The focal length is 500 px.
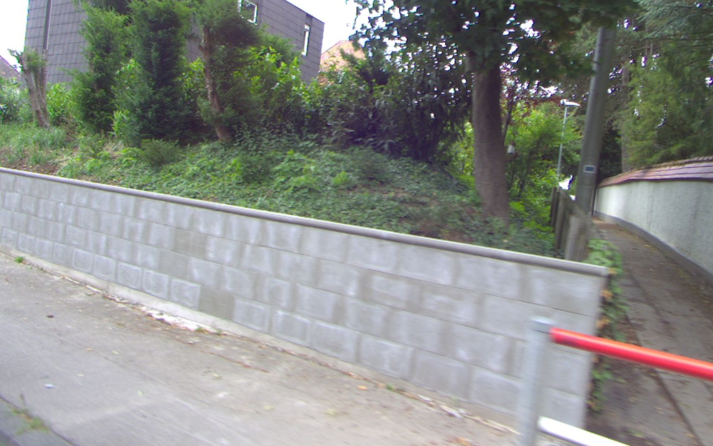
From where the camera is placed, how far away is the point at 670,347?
207 inches

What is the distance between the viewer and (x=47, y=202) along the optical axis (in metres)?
7.07

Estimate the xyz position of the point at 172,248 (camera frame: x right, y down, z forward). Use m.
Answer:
(-1.96, 0.26, 5.53)

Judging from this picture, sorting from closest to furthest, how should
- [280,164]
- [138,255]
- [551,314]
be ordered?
[551,314] → [138,255] → [280,164]

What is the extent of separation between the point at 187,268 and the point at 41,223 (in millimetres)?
3106

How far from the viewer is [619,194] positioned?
838 inches

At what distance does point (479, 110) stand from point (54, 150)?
9583mm

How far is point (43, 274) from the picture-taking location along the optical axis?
6.75 metres

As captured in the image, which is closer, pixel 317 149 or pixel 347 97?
pixel 317 149

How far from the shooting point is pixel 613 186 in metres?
23.9

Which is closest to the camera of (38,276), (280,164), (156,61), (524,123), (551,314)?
(551,314)

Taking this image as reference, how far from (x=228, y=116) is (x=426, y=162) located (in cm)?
367

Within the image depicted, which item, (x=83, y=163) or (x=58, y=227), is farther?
(x=83, y=163)

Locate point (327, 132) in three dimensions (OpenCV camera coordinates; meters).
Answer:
(-0.57, -1.71, 9.96)

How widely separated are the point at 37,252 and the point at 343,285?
5142mm

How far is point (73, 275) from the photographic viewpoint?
6632mm

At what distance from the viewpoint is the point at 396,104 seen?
31.0ft

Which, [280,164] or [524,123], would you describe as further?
[524,123]

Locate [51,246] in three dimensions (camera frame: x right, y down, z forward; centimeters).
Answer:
(-402, 30, 694)

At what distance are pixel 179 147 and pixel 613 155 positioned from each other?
28.7 m

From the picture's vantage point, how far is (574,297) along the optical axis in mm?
3208

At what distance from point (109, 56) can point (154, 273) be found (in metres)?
7.70

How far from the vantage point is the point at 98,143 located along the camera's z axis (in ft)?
34.0
